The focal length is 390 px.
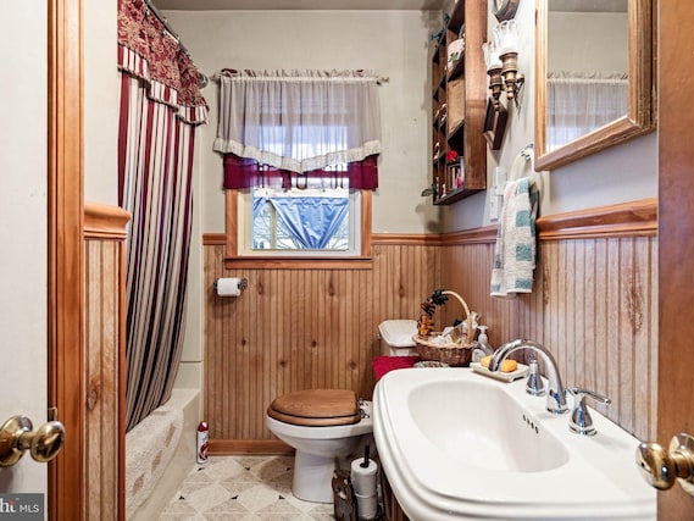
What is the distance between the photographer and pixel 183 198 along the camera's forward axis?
2040 millimetres

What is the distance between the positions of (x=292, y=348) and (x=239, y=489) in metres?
0.76

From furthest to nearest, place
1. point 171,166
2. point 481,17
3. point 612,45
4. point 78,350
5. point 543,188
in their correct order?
point 171,166 > point 481,17 > point 543,188 > point 612,45 > point 78,350

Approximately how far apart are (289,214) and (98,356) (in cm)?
160

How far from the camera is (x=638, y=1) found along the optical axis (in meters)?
0.76

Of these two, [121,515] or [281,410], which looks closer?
[121,515]

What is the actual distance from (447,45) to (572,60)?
106 cm

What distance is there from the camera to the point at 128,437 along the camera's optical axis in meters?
1.61

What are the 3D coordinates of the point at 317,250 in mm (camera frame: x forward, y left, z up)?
(2398, 180, 61)

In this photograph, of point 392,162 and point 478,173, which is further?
point 392,162

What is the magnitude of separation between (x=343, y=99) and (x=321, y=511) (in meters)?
2.14

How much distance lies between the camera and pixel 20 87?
572 millimetres

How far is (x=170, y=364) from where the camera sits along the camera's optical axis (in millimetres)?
1993

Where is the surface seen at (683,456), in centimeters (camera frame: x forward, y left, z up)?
(41, -36, -21)

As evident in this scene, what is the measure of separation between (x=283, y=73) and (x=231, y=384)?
1859mm

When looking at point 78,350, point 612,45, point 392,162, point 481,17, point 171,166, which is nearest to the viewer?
point 78,350

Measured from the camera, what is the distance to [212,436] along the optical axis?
7.61 ft

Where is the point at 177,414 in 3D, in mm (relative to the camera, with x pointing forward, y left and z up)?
(1922, 833, -755)

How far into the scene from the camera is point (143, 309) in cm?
168

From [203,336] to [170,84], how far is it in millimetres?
1362

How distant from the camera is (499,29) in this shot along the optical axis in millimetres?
1282

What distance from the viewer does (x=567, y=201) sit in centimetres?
104

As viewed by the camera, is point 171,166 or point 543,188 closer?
point 543,188
